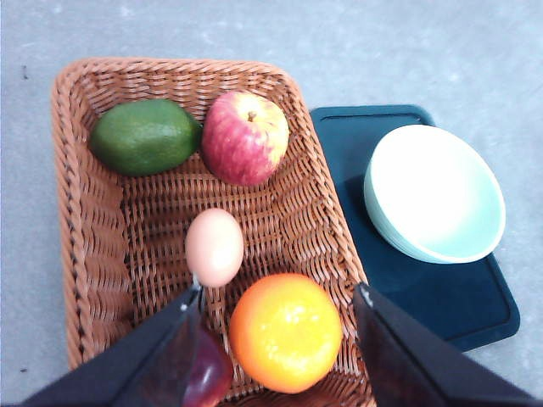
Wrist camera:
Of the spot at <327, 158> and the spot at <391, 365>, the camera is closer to the spot at <391, 365>.
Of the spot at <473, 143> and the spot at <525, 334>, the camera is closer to the spot at <525, 334>.
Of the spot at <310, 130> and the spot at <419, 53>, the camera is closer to the spot at <310, 130>.
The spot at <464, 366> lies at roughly 3.1 inches from the camera.
